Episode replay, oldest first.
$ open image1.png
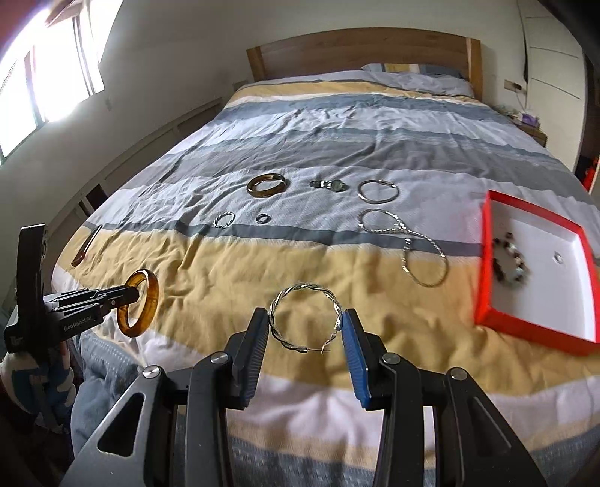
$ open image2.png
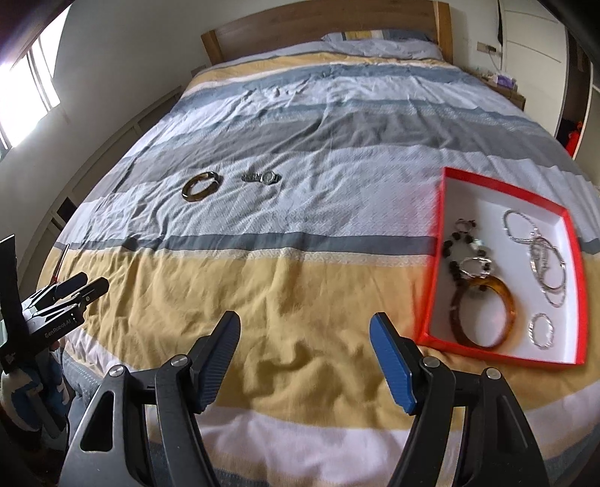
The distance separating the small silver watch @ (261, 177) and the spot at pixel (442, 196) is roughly 0.261 m.
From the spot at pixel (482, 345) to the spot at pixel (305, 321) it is 0.167 m.
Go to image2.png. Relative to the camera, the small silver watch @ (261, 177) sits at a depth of 0.345 m.
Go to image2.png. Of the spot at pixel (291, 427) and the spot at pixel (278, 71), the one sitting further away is the spot at pixel (278, 71).
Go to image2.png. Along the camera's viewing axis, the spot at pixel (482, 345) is 0.151 m out.
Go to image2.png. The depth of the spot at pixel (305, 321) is 0.196 m.
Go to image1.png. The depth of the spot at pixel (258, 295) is 0.248 m.
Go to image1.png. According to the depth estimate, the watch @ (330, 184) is 0.386 m from the camera.
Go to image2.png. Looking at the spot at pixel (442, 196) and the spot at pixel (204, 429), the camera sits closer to the spot at pixel (204, 429).
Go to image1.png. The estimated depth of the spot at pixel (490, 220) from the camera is 0.219 m.
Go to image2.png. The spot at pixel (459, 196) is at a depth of 0.240 m.
